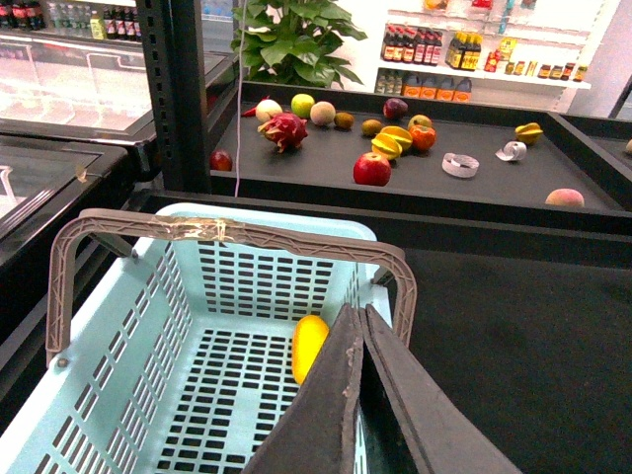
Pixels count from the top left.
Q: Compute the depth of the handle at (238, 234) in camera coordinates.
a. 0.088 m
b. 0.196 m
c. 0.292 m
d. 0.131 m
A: c. 0.292 m
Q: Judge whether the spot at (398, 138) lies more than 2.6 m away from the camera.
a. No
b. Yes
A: a. No
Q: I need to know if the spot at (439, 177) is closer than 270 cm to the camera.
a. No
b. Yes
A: b. Yes
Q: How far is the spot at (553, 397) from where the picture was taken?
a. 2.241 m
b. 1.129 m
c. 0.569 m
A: c. 0.569 m
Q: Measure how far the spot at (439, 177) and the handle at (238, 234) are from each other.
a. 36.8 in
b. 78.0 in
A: a. 36.8 in
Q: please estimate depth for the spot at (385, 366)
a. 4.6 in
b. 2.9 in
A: b. 2.9 in
